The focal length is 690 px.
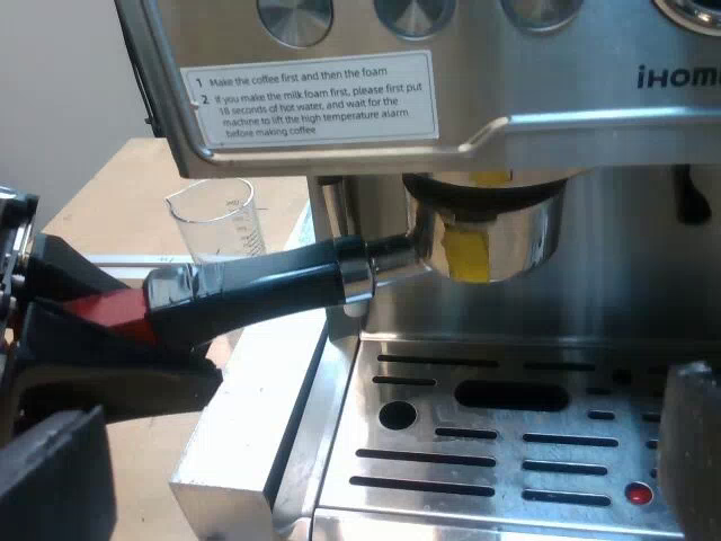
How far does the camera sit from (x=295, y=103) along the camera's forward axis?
0.636 ft

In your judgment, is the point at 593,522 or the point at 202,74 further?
the point at 593,522

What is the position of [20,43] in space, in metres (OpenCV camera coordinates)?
(-0.529, -0.363, 1.049)

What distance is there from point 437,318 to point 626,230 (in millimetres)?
109

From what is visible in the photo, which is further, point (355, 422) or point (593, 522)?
point (355, 422)

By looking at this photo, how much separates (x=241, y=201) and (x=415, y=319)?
151 mm

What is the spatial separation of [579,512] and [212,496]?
175 mm

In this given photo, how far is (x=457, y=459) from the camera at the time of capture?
0.32 m

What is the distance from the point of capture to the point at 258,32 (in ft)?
0.60

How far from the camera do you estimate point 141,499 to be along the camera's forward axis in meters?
0.40

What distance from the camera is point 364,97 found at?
189mm

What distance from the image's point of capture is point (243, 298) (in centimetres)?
25.7

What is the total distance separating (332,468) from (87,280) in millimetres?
142

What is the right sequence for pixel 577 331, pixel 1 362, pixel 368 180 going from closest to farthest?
pixel 1 362
pixel 368 180
pixel 577 331

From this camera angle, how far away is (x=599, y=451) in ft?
1.04

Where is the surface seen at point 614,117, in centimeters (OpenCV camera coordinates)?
(6.3, -4.3, 18.1)

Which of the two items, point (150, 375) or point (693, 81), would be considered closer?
point (693, 81)

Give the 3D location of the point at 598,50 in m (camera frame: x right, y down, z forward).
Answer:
(0.056, -0.058, 0.172)

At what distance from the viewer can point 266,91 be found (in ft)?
0.63

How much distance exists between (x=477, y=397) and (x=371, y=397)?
0.180 ft

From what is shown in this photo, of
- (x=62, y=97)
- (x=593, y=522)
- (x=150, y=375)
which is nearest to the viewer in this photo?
(x=150, y=375)

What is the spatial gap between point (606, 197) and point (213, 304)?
18.4 centimetres

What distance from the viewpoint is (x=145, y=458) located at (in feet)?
1.39
